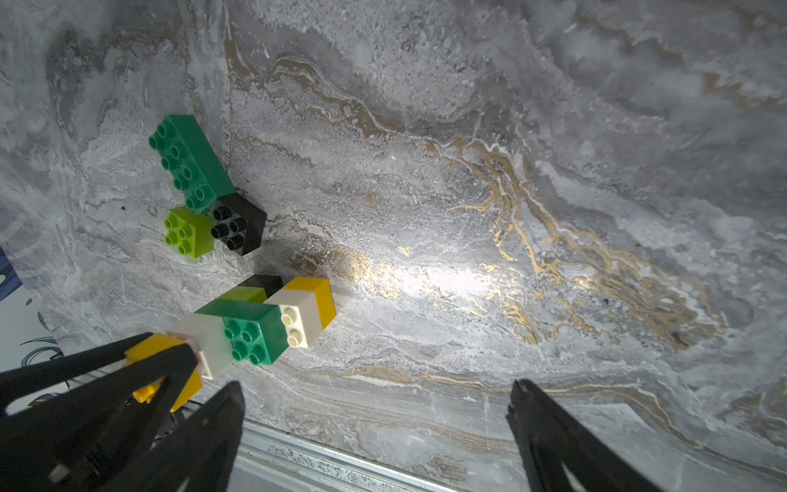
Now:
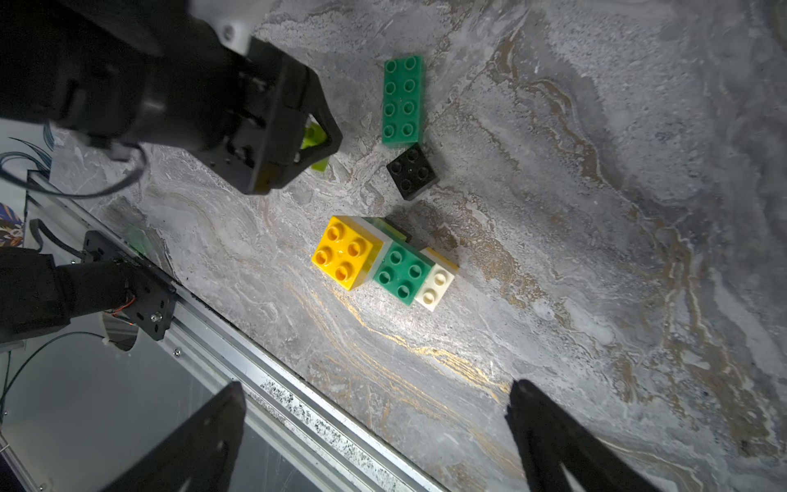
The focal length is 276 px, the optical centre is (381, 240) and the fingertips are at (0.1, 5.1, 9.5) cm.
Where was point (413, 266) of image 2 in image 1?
[247, 334]
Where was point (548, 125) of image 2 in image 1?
[309, 104]
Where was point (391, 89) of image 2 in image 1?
[167, 164]
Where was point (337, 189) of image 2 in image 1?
[210, 266]
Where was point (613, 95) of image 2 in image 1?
[340, 32]
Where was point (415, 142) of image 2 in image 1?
[214, 200]
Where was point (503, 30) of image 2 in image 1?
[219, 34]
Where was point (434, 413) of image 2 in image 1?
[390, 422]
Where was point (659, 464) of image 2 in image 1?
[600, 391]
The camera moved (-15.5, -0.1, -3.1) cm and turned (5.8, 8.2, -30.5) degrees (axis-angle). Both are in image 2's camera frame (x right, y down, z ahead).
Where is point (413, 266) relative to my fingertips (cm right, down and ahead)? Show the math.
Match in image 1: (247, 334)
Lens distortion: small
With the camera's turn undone = (247, 334) rotated by (-5.8, -8.2, 30.5) degrees = (149, 272)
Shift in x = 149 − 413 = -264 px
Pixels from centre = 149 − 381 = -232 px
Depth = (focal length × move right − pixels from centre × move ahead) / shift = (276 × (-15.5) − (-232) × (-3.1)) / (-264) = (-4278 − 719.2) / (-264) = -4997.2 / (-264) = 18.9 cm
Right of the camera = (x − centre x) × depth / focal length = (413 − 381) × 18.9 / 276 = 2.2 cm
Down from the camera = (y − centre y) × depth / focal length = (266 − 240) × 18.9 / 276 = 1.8 cm
Offset = (right, down, depth) − fingertips = (2.2, 1.8, 18.9) − (0.1, 5.1, 9.5) = (2.1, -3.3, 9.4) cm
Between the fingers? no
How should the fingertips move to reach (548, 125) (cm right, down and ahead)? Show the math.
Match in image 1: (309, 104)
Lens distortion: small
With the camera's turn undone = (309, 104) rotated by (-5.8, -8.2, 30.5) degrees = (343, 106)
Shift in x = 343 − 548 = -205 px
Pixels from centre = 343 − 381 = -38 px
Depth = (focal length × move right − pixels from centre × move ahead) / shift = (276 × (-15.5) − (-38) × (-3.1)) / (-205) = (-4278 − 117.8) / (-205) = -4395.8 / (-205) = 21.4 cm
Right of the camera ≈ 13.0 cm
Down from the camera ≈ -8.4 cm
Offset = (right, down, depth) − fingertips = (13.0, -8.4, 21.4) − (0.1, 5.1, 9.5) = (12.9, -13.5, 11.9) cm
Between the fingers? no
